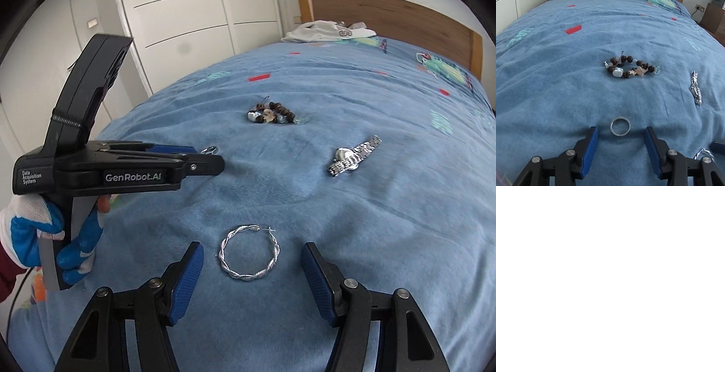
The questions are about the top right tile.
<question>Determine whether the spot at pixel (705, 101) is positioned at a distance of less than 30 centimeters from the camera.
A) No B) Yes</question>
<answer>B)</answer>
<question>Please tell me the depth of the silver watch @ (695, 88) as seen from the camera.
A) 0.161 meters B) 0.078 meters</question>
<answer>A)</answer>
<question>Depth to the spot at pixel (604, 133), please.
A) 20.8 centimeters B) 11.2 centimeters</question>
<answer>B)</answer>
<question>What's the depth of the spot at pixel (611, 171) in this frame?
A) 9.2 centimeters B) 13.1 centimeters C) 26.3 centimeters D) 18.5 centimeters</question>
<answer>A)</answer>
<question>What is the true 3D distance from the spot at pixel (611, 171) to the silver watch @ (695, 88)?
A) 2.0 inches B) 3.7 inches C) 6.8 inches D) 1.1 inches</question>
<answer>C)</answer>
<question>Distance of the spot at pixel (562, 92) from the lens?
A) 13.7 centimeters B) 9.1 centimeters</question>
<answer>A)</answer>
